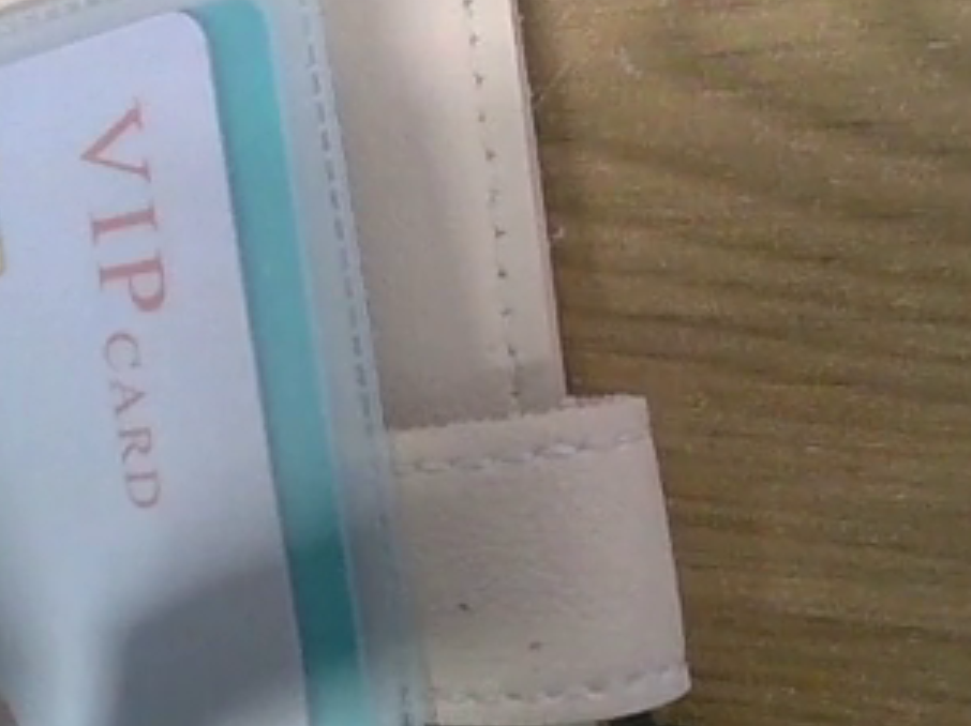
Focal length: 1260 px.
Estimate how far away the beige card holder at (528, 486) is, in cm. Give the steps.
Actual span ≈ 1.8 cm
Opposite edges: (403, 528), (656, 486)
Apparent span = √((656 - 403)² + (528 - 486)²) = 256 px
Distance from the camera = focal length × actual span / apparent span = 1260 × 1.8 / 256 = 8.9 cm
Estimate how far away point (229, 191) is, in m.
0.093
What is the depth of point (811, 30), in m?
0.089
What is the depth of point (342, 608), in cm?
9.2
